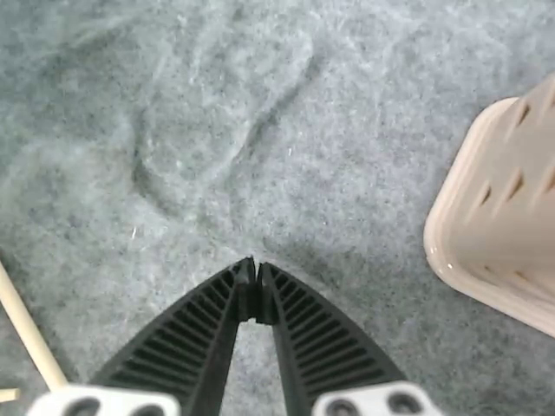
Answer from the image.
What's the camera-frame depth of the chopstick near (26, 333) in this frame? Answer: 13.9 cm.
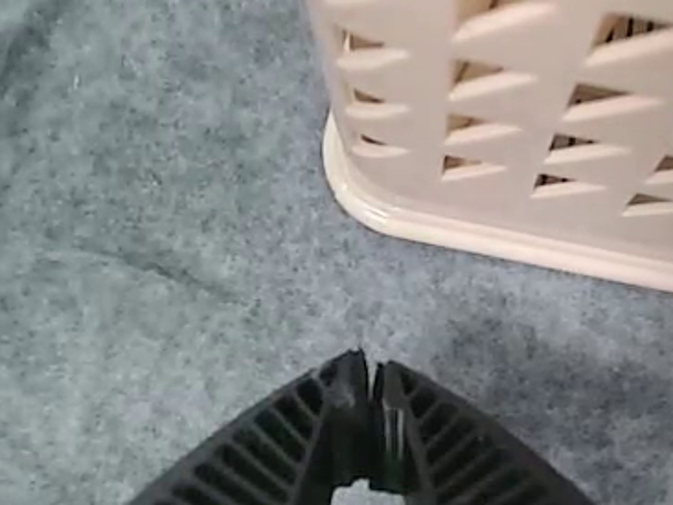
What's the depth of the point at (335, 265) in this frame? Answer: 16.4 cm.
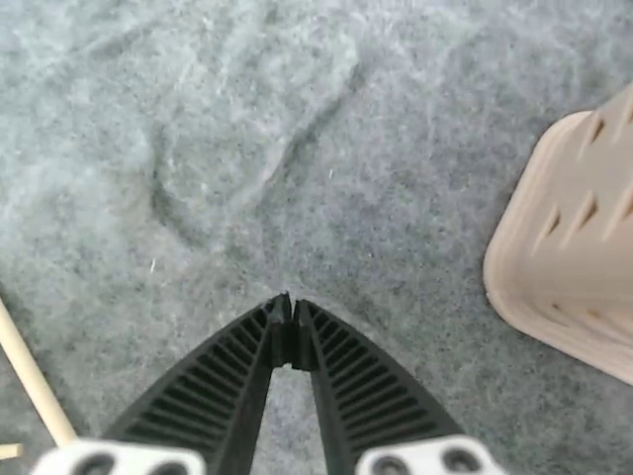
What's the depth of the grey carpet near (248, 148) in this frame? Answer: 14.6 cm.
